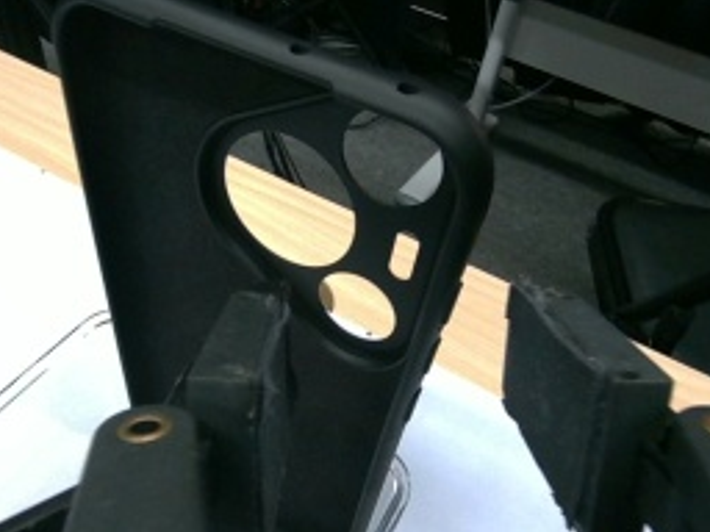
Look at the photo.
Looking at the case at 176,195 and pixel 481,31, what sits nearer the lens is the case at 176,195.
Seen from the camera, the tray at 9,417 lies at a depth of 21.9 centimetres.
Depth comparison of pixel 508,461 and pixel 345,455: the farther is pixel 508,461.
Pixel 9,214 sits 29.6 centimetres from the camera.
As the crow flies, the tray at 9,417 to the case at 176,195 is 15.4 centimetres.
From where the picture was taken, pixel 669,167 is about 172.7 centimetres away.
The distance between the lens and pixel 694,76 is 130.3 centimetres.
